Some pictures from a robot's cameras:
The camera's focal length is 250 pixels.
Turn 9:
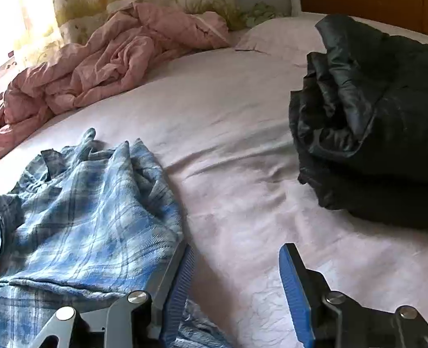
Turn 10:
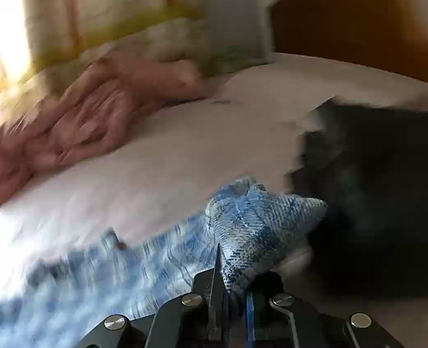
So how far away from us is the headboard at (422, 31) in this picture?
approx. 42.0 centimetres
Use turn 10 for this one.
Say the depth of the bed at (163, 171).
approx. 52.3 centimetres
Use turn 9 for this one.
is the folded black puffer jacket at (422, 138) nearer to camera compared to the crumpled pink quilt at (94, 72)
yes
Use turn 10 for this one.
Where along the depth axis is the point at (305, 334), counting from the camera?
approx. 5.8 centimetres
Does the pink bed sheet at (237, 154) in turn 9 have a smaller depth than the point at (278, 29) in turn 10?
yes
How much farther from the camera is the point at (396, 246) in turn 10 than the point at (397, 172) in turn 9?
2.5 centimetres
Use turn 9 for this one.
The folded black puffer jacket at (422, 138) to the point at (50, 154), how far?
approx. 52.0 centimetres
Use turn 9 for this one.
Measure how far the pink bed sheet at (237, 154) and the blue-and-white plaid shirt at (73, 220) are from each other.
approx. 21.4 centimetres
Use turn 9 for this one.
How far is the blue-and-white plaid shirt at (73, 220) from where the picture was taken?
approx. 26.8 centimetres
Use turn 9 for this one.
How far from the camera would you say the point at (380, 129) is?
approx. 12.7 centimetres
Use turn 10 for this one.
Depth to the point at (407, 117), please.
approx. 23.5 centimetres
